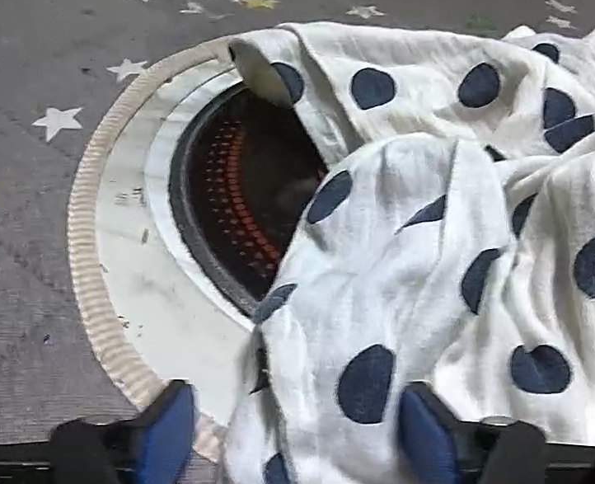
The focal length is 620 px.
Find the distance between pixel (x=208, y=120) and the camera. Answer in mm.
293
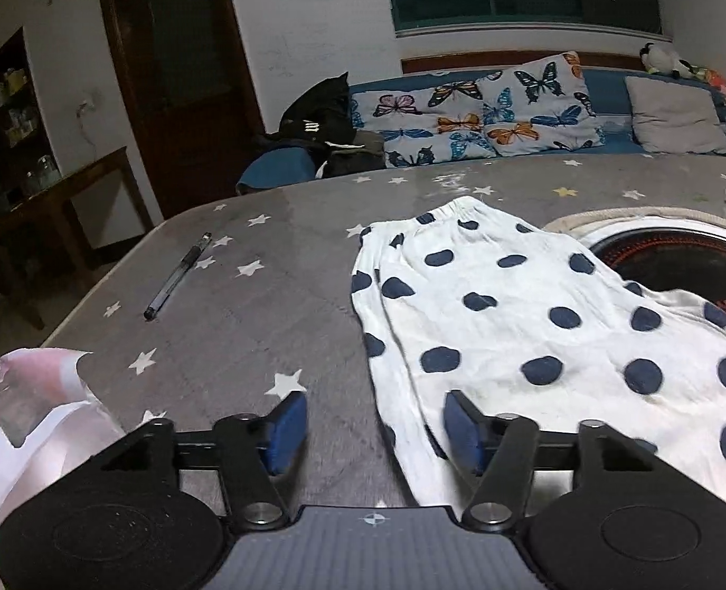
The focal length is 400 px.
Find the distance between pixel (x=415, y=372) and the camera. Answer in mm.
190
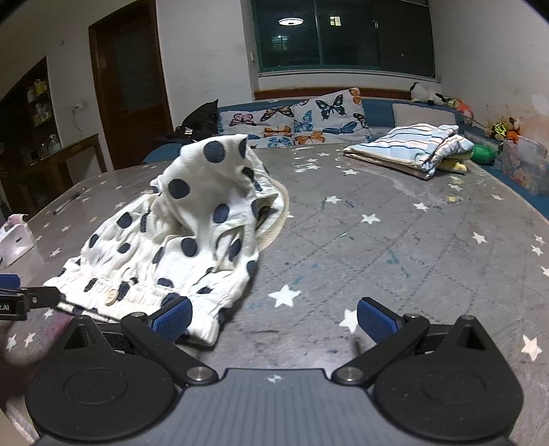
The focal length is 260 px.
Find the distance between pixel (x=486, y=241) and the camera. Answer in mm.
227
